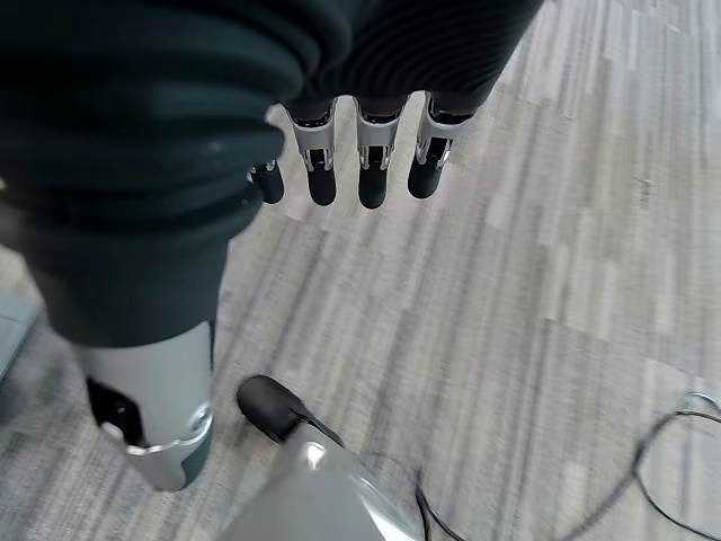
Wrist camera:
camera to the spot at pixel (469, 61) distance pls 84 mm
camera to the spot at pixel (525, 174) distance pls 696 mm
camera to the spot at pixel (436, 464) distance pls 532 mm
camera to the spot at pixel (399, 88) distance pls 92 mm
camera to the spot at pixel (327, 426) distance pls 518 mm
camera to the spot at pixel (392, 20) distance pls 68 mm
